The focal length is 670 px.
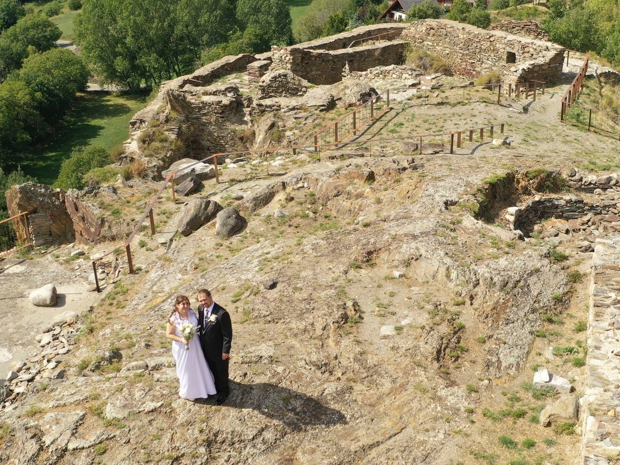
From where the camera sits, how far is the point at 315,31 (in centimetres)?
7275

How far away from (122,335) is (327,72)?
2028 centimetres

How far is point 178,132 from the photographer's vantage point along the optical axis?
24331mm

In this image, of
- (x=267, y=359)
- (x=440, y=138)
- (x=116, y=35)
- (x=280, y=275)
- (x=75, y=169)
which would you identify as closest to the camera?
(x=267, y=359)

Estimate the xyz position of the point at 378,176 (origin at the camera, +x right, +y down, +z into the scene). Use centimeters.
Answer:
(170, -140, 1687)

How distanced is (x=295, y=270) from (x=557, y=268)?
4.88 m

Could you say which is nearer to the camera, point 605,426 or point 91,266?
point 605,426

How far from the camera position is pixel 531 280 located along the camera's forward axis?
1217 centimetres

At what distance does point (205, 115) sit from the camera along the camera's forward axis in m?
25.3

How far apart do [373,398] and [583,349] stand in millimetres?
3492

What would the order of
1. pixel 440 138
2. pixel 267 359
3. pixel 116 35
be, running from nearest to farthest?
pixel 267 359
pixel 440 138
pixel 116 35

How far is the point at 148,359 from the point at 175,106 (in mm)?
15631

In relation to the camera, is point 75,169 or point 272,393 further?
point 75,169

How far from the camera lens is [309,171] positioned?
58.6ft

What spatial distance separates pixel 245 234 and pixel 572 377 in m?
8.11

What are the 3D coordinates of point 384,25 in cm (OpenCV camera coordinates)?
(368, -1026, 3356)

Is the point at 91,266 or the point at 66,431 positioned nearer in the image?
the point at 66,431

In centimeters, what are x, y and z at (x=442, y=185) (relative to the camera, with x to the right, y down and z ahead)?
(310, -111, 1580)

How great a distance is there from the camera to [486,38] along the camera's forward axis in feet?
95.0

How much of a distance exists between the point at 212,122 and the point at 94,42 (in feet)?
134

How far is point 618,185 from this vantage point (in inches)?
660

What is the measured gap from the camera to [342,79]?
97.4 ft

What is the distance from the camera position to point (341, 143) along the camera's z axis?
21258 millimetres
